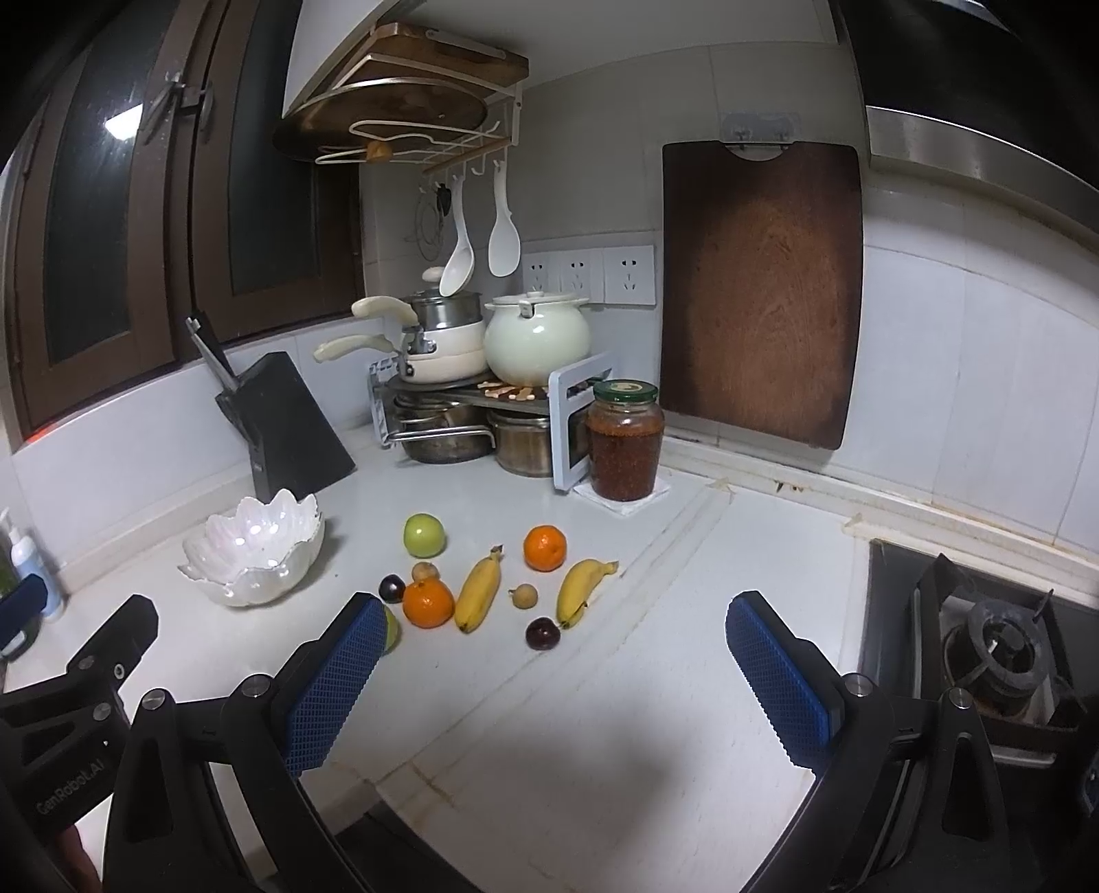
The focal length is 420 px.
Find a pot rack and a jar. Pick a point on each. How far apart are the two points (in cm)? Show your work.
Pot rack: at (448, 147), depth ~ 51.8 cm
Jar: at (624, 417), depth ~ 50.7 cm
Difference across the image ~ 52.4 cm
Depth difference = 51.8 - 50.7 = 1.1 cm
Straight-line distance = sqrt(difference across the image**2 + depth difference**2) = sqrt(52.4**2 + 1.1**2) = 52.4 cm
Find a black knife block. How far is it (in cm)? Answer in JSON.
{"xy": [295, 450], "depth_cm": 56.2}
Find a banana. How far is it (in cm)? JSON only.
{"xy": [479, 590], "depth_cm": 37.3}
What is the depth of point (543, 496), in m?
0.578
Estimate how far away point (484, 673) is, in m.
0.312
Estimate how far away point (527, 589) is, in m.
0.381
